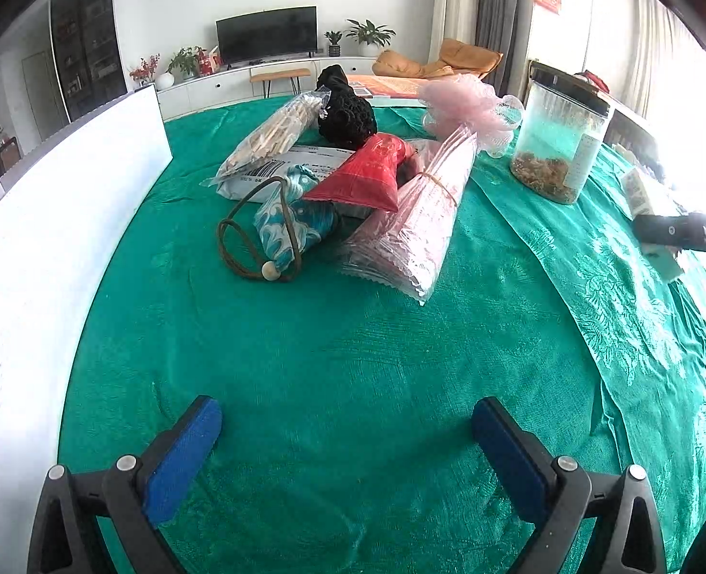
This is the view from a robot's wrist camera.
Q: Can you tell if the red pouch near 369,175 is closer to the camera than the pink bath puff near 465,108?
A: Yes
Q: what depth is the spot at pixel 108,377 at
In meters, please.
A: Approximately 0.110 meters.
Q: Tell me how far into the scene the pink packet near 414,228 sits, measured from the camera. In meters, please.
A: Roughly 0.135 meters.
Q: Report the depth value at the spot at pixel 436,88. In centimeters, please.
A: The camera is 24.0 centimeters from the spot at pixel 436,88.
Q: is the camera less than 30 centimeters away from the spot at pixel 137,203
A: Yes
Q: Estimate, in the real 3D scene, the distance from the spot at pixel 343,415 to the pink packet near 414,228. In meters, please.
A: Looks like 0.088 meters.
